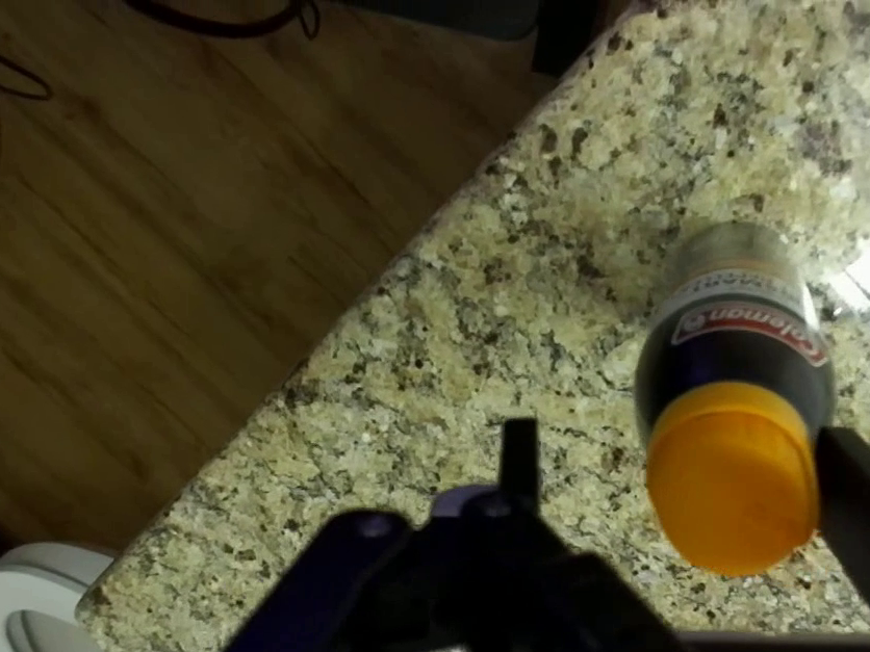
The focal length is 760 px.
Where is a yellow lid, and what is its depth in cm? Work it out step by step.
Position in the image: (734, 487)
Edges: (716, 382), (745, 574)
Span in the image = √((745 - 716)² + (574 - 382)²) = 194 px
Physical span ≈ 3.9 cm
Depth = focal length × physical span / span in the image = 760 × 3.9 / 194 = 15.3 cm
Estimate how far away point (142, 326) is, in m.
1.400
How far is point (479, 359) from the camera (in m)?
0.360
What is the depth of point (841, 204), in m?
0.308
